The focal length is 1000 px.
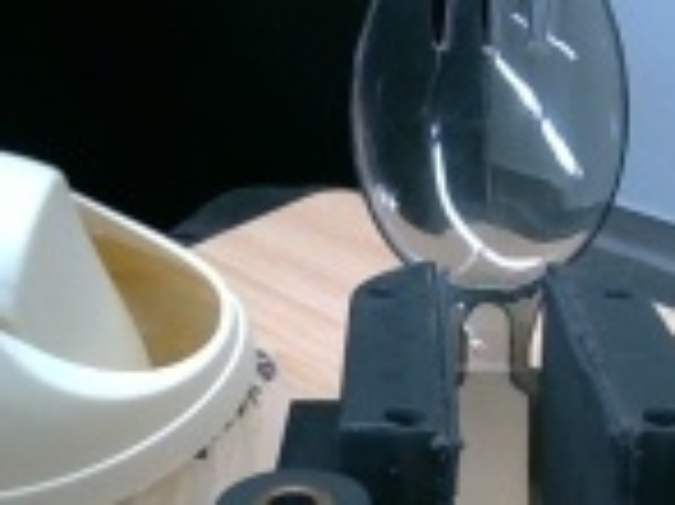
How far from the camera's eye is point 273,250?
711 mm

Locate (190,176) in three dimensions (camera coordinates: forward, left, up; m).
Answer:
(1.812, 0.258, 0.134)

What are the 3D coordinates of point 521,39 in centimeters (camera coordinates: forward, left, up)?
(9.6, -1.8, 2.1)

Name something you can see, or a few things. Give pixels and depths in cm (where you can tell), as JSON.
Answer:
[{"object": "bin", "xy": [20, 401], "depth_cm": 28.5}, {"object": "clear plastic spork", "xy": [489, 117]}]

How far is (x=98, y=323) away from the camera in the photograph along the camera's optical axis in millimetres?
330

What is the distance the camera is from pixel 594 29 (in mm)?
96

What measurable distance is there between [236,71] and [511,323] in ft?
5.676

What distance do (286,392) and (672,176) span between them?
1.400m

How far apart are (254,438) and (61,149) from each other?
53.40 inches

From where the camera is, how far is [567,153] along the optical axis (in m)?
0.095

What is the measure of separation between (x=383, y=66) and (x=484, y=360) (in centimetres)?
3.1

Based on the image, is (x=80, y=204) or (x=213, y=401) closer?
(x=213, y=401)

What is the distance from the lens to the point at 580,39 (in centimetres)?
9.6

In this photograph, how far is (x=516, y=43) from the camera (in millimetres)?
97

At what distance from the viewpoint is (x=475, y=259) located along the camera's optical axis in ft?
0.316

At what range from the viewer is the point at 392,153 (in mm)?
99
